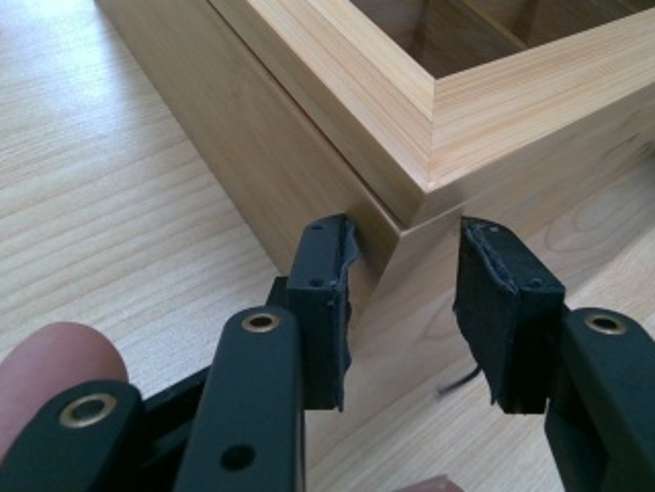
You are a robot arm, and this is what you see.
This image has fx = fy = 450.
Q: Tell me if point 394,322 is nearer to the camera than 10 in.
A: Yep.
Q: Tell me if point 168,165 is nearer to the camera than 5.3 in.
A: Nope.
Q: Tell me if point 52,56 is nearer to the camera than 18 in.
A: Yep.
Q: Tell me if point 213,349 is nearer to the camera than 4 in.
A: Nope.
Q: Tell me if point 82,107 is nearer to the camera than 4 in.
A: Nope.
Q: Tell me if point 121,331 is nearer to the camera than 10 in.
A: Yep.
